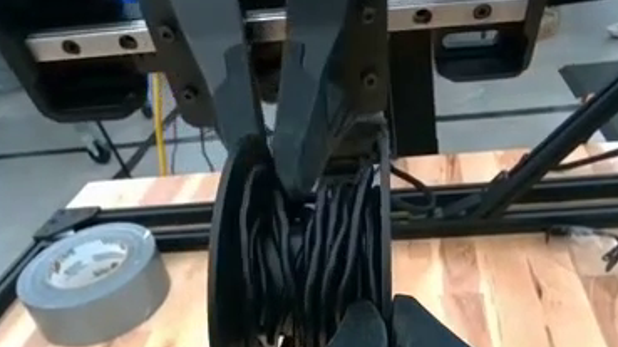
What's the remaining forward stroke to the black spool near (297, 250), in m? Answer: Roughly 0.027 m.
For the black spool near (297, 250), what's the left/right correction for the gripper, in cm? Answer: 2.0 cm left.
